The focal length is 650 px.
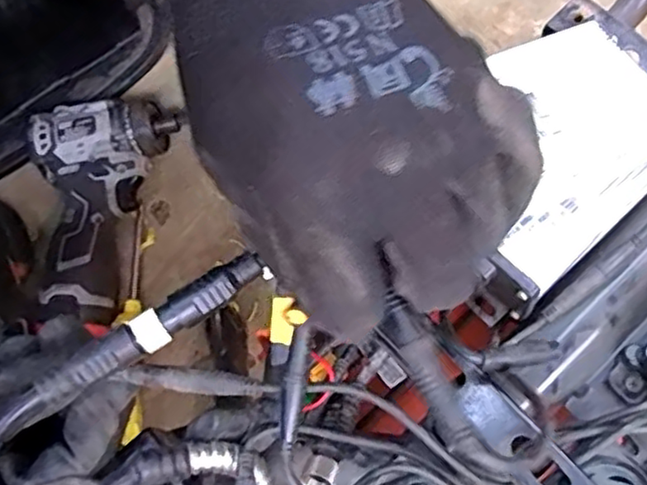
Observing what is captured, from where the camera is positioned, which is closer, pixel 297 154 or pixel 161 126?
pixel 297 154

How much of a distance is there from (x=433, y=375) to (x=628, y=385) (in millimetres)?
143

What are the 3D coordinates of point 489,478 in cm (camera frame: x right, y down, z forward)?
(7.0, 9.9, 26.8)

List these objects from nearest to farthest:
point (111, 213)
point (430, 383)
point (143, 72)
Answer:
point (430, 383)
point (111, 213)
point (143, 72)

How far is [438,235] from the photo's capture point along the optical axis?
18.0cm

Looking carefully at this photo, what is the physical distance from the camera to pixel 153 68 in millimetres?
622

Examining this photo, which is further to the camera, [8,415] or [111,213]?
[111,213]

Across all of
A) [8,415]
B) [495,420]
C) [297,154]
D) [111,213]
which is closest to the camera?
[297,154]

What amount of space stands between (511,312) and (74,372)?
0.192 metres

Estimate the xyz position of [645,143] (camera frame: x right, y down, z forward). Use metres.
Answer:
(0.144, -0.044, 0.278)

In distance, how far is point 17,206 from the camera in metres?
0.601

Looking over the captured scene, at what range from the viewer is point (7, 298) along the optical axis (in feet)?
1.658

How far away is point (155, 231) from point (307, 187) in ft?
1.438

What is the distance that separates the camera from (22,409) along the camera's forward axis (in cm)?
23.8

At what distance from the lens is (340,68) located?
0.167 meters

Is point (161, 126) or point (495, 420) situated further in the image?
point (161, 126)

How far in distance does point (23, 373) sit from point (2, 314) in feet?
0.837

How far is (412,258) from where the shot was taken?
181 mm

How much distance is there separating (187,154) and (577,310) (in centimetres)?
41.1

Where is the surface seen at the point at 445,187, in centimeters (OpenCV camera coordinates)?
(3.4, -1.5, 17.6)

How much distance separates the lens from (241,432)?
282 mm

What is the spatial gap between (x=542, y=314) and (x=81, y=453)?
20.5cm

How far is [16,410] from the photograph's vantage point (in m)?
0.237
